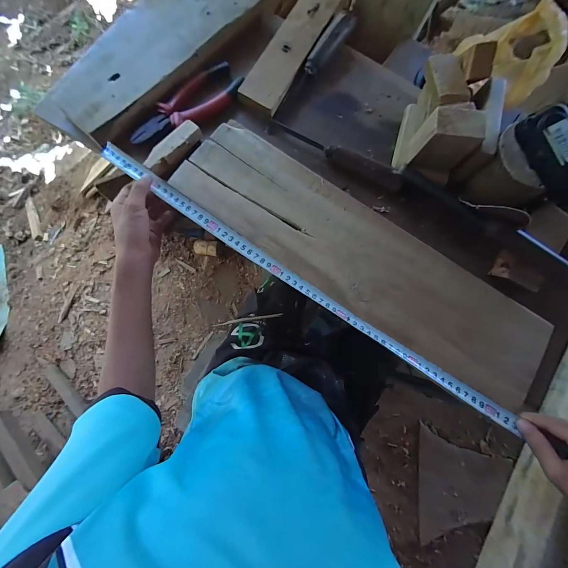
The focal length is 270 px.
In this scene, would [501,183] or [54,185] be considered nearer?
[501,183]

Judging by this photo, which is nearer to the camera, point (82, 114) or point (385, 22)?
point (82, 114)

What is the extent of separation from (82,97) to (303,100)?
30.4cm

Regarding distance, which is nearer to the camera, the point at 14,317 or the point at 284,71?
the point at 284,71

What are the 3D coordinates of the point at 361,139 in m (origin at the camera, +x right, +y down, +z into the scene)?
(0.122, -0.228, 0.431)

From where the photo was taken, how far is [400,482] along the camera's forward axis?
1.032 metres

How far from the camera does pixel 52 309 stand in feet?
3.753

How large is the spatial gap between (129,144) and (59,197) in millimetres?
1497

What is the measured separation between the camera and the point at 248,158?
378mm

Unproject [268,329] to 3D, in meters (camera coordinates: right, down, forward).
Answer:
(-0.030, 0.089, 0.531)

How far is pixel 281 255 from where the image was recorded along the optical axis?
0.354 meters

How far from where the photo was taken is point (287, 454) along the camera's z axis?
250mm

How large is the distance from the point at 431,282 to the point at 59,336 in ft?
4.401

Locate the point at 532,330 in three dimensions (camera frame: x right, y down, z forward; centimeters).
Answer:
(32.9, 6.2, 36.1)

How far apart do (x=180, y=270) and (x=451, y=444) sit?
4.154 feet

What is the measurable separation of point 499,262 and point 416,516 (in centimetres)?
108.9

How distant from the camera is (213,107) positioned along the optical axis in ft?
1.318

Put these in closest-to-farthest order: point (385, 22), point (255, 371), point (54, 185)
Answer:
point (255, 371) < point (385, 22) < point (54, 185)

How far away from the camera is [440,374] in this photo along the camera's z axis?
1.063 feet

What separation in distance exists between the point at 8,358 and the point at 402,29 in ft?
5.604

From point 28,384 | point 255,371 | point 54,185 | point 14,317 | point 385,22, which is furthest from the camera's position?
point 54,185

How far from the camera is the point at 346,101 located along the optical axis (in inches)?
17.15

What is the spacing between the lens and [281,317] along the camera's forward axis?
1.829 ft
